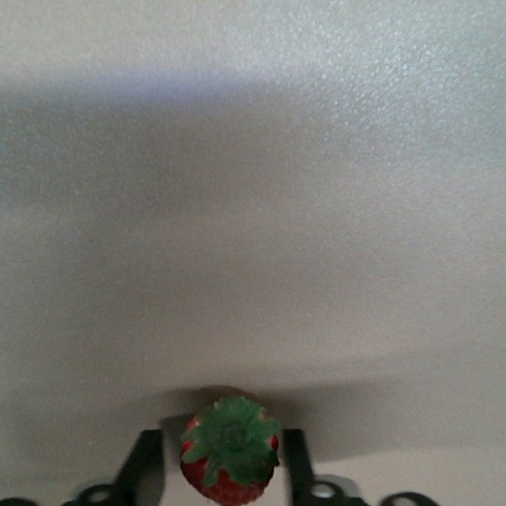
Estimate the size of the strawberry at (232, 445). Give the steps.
Physical span ~ 3.1 cm
Edges: (204, 494), (257, 403)
Span in the image = sqrt((257 - 204)**2 + (494 - 403)**2) = 105 px
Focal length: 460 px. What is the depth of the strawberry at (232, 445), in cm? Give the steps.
Distance = focal length * physical span / span in the image = 460 * 3.1 / 105 = 13.6 cm
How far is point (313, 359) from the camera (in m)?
0.147
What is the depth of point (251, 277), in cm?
13.7
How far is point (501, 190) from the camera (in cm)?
12.8
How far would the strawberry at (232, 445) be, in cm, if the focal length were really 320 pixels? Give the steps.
Distance = focal length * physical span / span in the image = 320 * 3.1 / 105 = 9.4 cm
